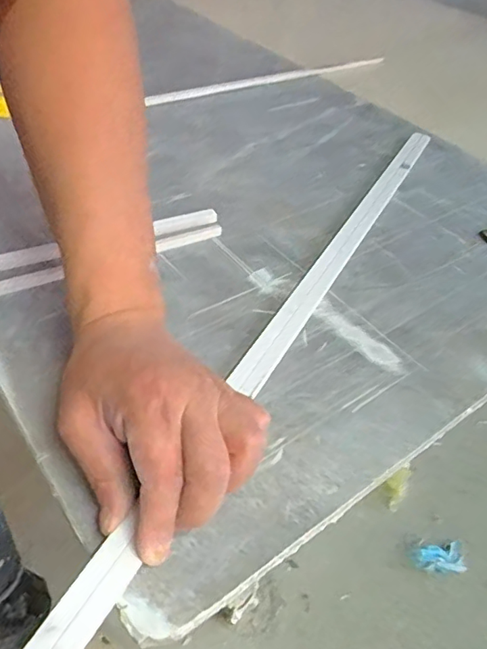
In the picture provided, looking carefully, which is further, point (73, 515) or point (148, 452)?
point (73, 515)

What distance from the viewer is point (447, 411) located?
35.2cm

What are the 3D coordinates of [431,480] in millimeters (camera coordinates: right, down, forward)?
(432, 359, 1191)

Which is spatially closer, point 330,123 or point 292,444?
point 292,444

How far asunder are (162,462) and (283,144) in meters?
0.487

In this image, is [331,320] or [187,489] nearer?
[187,489]

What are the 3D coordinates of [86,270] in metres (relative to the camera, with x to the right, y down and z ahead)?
(-0.091, -0.031, 0.310)

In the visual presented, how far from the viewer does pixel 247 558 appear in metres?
0.277

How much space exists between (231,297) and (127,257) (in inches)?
4.78

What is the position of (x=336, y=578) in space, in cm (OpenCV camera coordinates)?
(18.6, 50.7, 103.2)

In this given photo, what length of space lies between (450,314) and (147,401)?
11.18 inches

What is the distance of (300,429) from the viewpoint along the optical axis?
34.2 centimetres

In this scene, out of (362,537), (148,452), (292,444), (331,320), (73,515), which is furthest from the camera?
(362,537)

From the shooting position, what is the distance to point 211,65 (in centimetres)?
85.5

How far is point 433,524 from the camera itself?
1117 millimetres

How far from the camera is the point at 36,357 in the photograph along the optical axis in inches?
14.31

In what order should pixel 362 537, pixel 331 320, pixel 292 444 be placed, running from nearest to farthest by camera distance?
pixel 292 444 < pixel 331 320 < pixel 362 537

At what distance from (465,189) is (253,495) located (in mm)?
439

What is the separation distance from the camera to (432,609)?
983mm

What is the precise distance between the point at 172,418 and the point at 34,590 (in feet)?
2.547

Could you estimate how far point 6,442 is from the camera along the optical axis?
1.085m

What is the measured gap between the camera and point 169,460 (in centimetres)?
25.8

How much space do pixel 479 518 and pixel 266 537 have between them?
104.4cm
